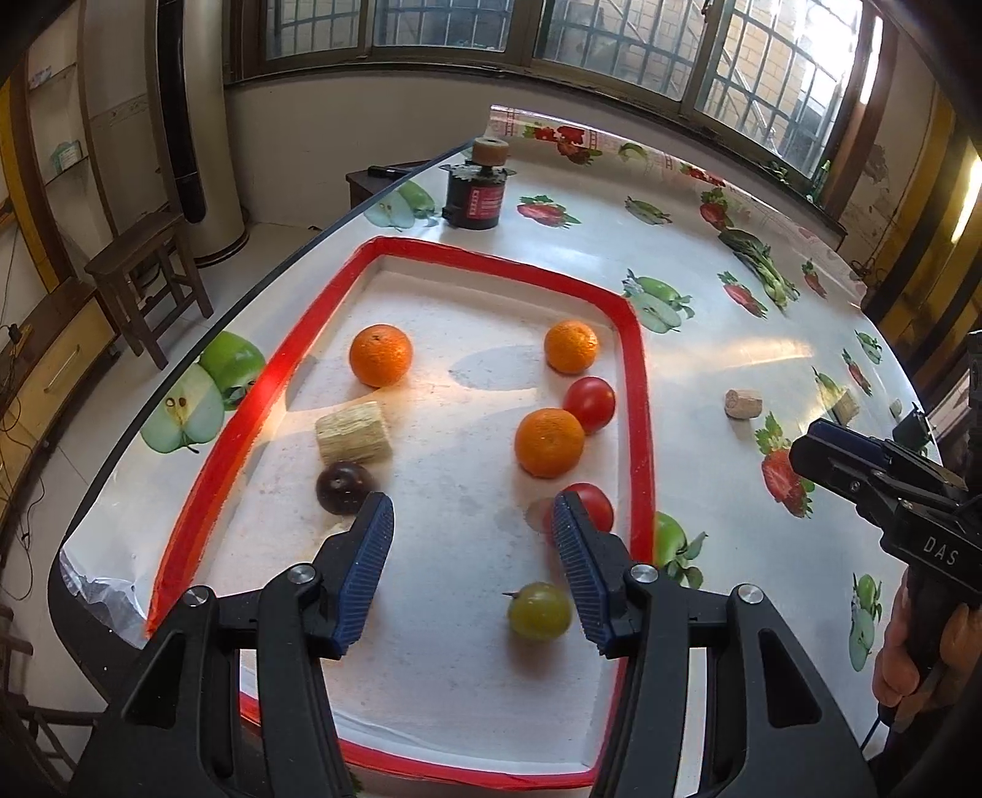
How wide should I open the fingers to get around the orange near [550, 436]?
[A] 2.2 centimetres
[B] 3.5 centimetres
[B]
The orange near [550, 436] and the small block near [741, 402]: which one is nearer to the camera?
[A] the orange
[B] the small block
[A]
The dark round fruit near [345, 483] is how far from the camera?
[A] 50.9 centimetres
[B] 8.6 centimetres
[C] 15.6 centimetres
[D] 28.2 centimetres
[C]
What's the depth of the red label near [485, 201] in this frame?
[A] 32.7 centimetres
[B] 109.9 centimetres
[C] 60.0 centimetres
[A]
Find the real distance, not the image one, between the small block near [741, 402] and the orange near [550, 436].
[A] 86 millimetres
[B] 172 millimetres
[B]
